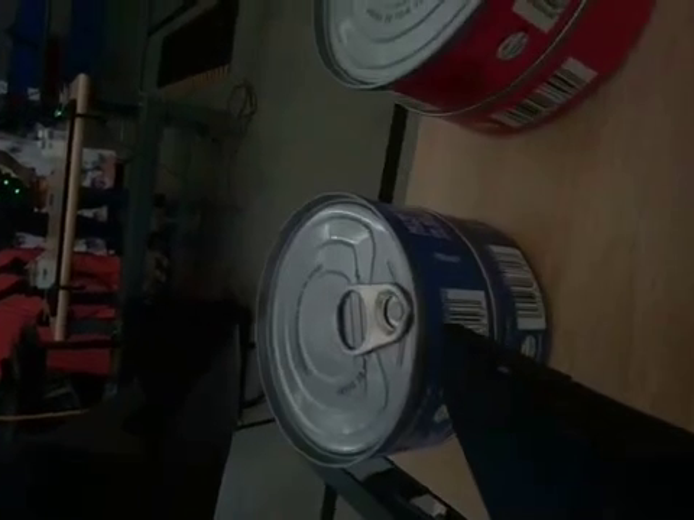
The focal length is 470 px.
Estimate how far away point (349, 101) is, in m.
1.573
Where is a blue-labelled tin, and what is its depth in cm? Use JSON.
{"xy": [383, 272], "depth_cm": 12.9}
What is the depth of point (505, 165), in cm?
16.9
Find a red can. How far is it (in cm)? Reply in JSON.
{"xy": [490, 64], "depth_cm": 12.4}
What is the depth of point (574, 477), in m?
0.062
